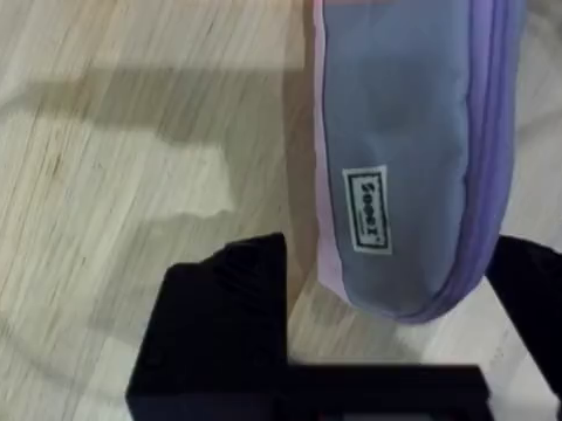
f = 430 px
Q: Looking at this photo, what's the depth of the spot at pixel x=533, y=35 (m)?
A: 0.250 metres
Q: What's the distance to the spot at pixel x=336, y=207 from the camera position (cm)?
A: 20.3 centimetres
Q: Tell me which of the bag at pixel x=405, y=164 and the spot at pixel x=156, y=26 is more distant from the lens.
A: the spot at pixel x=156, y=26
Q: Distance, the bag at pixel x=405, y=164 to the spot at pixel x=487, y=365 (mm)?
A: 185 millimetres
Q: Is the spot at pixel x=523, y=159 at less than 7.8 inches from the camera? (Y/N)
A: N
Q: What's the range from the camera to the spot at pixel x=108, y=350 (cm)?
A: 23.5 centimetres
